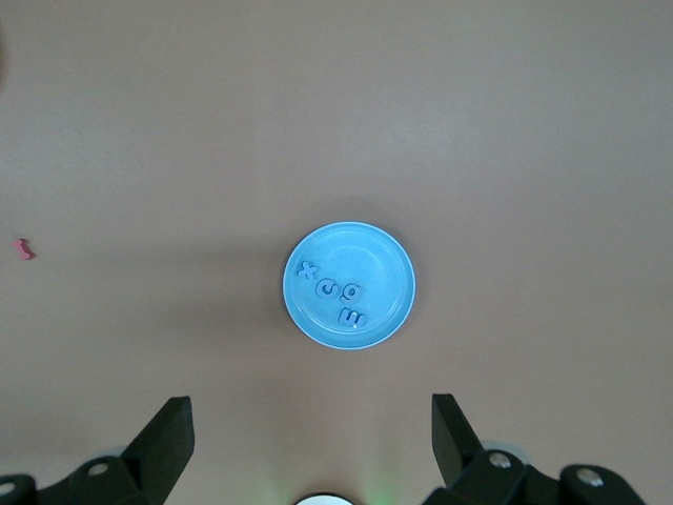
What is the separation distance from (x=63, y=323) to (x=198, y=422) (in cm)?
27.2

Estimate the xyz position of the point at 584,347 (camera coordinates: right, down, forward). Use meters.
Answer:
(0.391, 0.149, 0.643)

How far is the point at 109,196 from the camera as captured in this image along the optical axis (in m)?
0.62

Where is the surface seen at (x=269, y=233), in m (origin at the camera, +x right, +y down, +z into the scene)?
(-0.105, -0.032, 0.623)

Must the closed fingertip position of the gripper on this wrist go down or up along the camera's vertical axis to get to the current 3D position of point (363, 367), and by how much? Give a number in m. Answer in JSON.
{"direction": "down", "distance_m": 0.123}

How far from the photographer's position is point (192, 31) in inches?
22.58

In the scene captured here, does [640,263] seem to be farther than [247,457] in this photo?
No

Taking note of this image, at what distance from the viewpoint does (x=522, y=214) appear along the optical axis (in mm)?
609

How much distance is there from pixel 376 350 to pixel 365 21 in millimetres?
489

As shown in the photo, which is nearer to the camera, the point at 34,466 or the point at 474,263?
the point at 474,263

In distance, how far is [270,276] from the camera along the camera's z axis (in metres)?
0.63

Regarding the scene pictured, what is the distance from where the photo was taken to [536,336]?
641mm

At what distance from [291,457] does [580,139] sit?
67.8cm

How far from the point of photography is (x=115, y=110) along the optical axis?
59.5 cm

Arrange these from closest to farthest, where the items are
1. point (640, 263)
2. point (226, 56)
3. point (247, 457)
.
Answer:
point (226, 56)
point (640, 263)
point (247, 457)

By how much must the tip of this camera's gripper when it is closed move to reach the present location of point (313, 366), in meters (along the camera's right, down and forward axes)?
(-0.029, 0.122, 0.495)

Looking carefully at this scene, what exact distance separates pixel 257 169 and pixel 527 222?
16.27 inches

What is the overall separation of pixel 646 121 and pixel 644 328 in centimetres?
31.6

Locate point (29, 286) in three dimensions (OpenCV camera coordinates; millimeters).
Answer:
(-494, 52, 645)

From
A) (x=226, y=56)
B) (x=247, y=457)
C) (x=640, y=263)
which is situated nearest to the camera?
(x=226, y=56)

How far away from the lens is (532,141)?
590 millimetres

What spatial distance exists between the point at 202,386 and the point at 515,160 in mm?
606

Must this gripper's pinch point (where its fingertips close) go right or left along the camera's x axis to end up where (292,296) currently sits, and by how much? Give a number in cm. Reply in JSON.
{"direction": "left", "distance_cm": 5.9}

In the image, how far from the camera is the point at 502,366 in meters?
0.65

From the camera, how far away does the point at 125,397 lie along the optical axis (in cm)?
67.4

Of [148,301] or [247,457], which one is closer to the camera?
[148,301]

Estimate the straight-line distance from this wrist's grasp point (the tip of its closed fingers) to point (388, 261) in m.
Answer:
0.47
